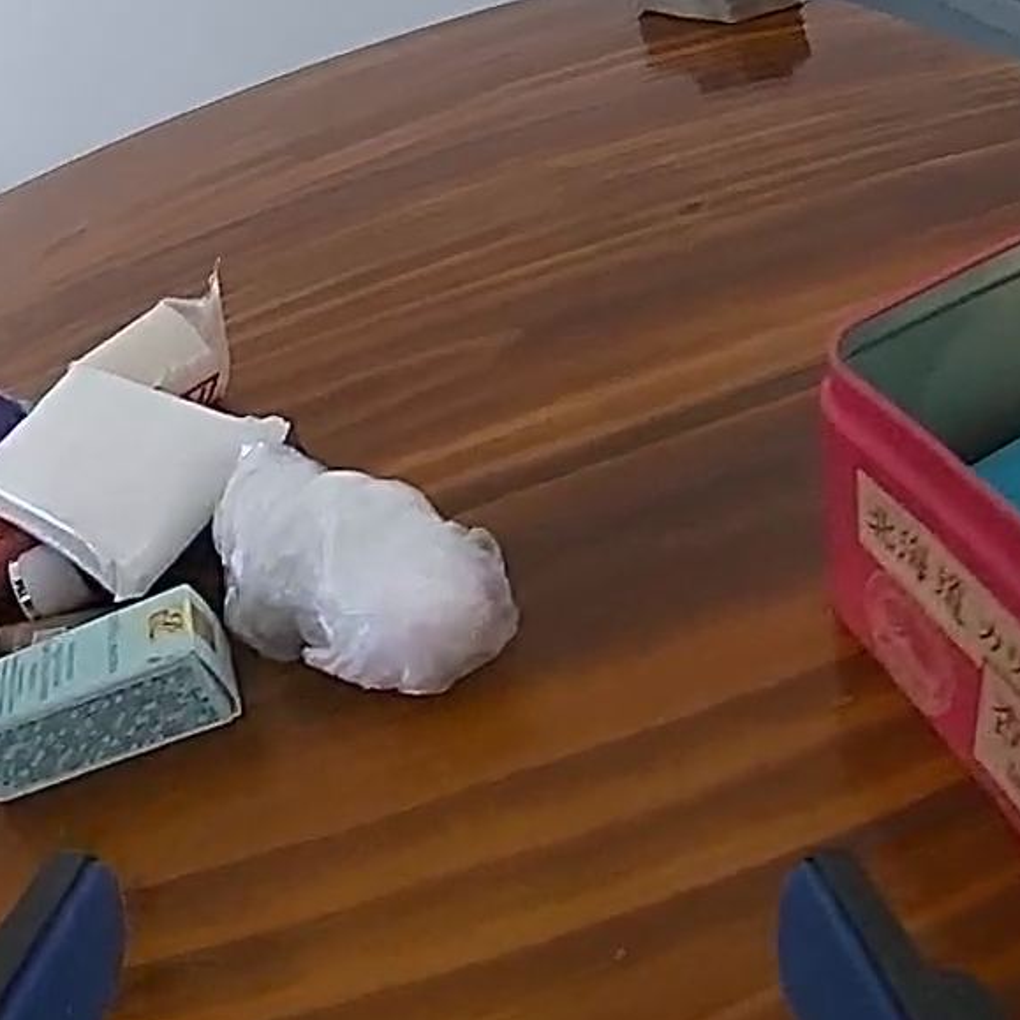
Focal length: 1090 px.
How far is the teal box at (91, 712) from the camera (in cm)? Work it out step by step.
Actual size ≈ 3.3 cm
Edge pixels: (61, 629), (110, 765)
Size in pixels = √((110 - 61)² + (765 - 629)²) = 145 px
Distance from the camera = focal length × actual size / size in pixels = 1090 × 3.3 / 145 = 24.8 cm
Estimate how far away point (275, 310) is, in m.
0.399
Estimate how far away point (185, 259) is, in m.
0.473
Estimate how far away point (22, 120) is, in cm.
171.0
